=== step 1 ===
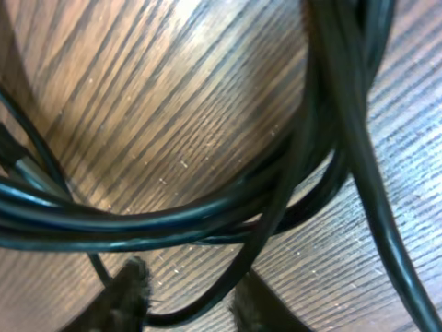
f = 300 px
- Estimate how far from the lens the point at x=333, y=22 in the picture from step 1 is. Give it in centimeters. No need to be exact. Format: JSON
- {"estimate_cm": 8}
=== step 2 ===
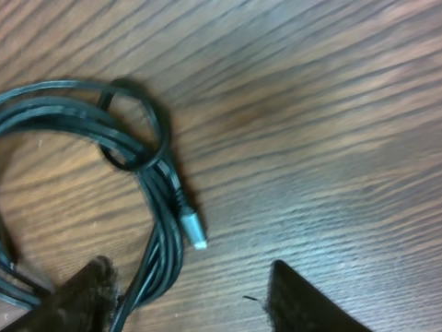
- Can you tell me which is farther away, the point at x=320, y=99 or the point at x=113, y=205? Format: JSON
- {"estimate": "point at x=113, y=205"}
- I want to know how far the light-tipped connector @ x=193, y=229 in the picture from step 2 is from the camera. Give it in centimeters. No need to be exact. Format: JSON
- {"estimate_cm": 16}
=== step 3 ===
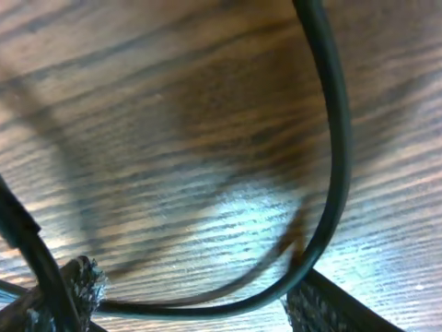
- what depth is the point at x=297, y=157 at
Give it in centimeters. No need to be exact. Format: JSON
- {"estimate_cm": 8}
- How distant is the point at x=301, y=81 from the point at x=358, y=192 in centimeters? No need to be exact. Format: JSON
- {"estimate_cm": 3}
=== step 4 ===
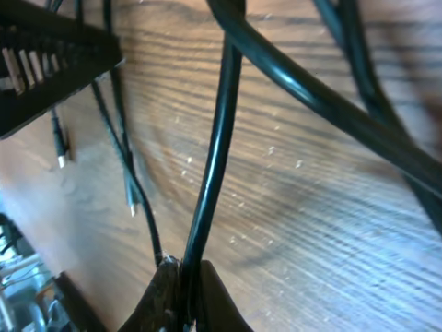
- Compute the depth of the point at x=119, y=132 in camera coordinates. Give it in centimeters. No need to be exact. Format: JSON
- {"estimate_cm": 21}
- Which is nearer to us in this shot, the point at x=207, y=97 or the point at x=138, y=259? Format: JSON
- {"estimate": "point at x=207, y=97"}
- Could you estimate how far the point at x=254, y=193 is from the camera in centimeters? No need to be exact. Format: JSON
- {"estimate_cm": 14}
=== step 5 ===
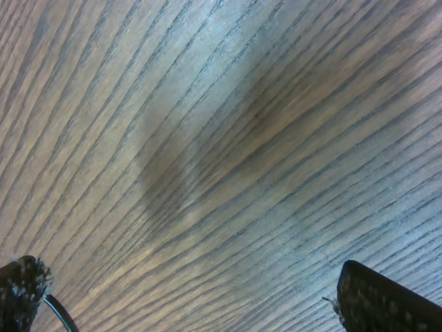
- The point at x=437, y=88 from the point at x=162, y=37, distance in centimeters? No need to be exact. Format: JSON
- {"estimate_cm": 12}
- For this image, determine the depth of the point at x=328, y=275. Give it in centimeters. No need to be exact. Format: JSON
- {"estimate_cm": 16}
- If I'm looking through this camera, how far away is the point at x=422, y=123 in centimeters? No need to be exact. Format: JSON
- {"estimate_cm": 13}
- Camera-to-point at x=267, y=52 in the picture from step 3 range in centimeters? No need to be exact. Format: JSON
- {"estimate_cm": 6}
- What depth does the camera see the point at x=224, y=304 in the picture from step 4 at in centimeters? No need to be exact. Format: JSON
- {"estimate_cm": 7}
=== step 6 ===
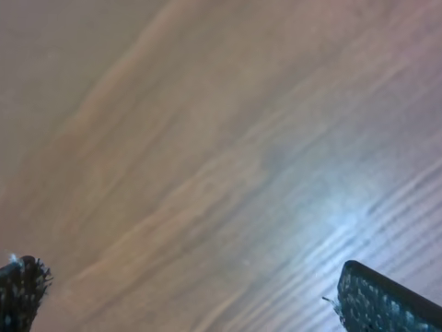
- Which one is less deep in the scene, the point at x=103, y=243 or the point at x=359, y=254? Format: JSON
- {"estimate": "point at x=359, y=254"}
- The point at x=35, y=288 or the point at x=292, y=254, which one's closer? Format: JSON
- {"estimate": "point at x=35, y=288"}
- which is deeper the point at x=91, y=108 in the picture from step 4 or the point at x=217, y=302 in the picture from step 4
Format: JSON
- {"estimate": "point at x=91, y=108 in the picture from step 4"}
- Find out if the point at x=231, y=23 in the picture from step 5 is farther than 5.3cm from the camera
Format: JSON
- {"estimate": true}
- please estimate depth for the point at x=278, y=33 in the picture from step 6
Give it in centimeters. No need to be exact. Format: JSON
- {"estimate_cm": 43}
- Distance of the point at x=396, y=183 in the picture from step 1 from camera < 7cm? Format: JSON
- {"estimate": false}
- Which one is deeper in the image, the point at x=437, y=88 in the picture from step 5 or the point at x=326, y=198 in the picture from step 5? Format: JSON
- {"estimate": "point at x=326, y=198 in the picture from step 5"}
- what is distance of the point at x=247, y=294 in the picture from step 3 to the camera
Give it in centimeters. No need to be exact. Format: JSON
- {"estimate_cm": 11}
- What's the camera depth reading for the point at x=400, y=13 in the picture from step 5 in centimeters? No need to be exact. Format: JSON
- {"estimate_cm": 12}
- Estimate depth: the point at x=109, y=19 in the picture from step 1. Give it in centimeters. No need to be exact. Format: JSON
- {"estimate_cm": 10}
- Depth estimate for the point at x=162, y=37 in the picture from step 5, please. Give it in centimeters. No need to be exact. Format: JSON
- {"estimate_cm": 14}
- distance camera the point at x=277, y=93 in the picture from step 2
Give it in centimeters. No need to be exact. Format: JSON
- {"estimate_cm": 14}
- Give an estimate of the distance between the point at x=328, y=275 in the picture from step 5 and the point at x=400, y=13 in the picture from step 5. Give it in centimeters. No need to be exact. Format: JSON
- {"estimate_cm": 12}
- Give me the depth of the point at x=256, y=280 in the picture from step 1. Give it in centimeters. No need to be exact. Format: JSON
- {"estimate_cm": 8}
